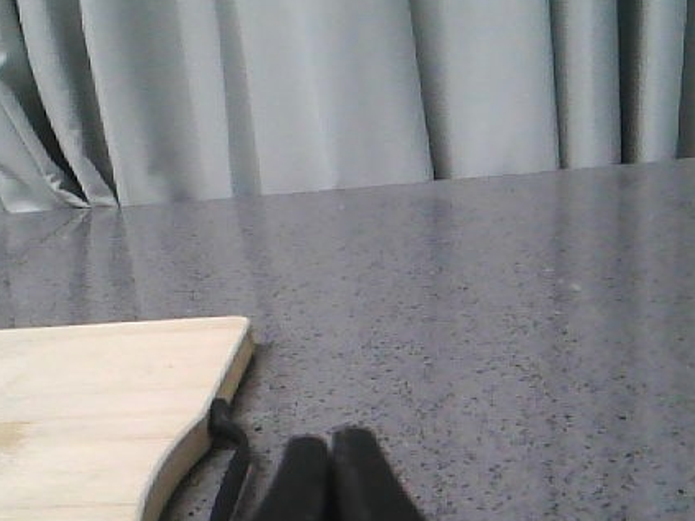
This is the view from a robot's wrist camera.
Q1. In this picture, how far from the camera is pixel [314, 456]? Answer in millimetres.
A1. 103 mm.

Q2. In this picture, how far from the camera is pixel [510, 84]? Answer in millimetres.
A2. 692 mm.

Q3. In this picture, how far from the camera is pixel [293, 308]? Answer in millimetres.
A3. 463 mm.

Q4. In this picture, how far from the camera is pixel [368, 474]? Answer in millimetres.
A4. 98 mm.

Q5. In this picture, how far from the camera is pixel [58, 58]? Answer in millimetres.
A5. 694 mm.

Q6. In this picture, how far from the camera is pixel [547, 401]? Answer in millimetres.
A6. 337 mm.

